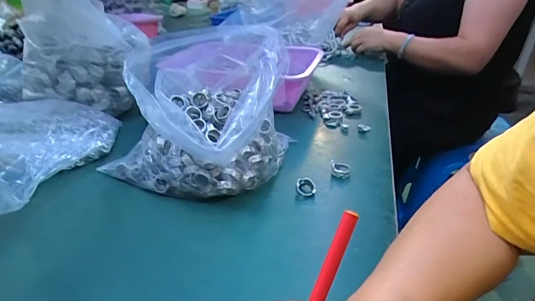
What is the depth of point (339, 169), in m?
0.491
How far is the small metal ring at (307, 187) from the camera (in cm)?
46.0
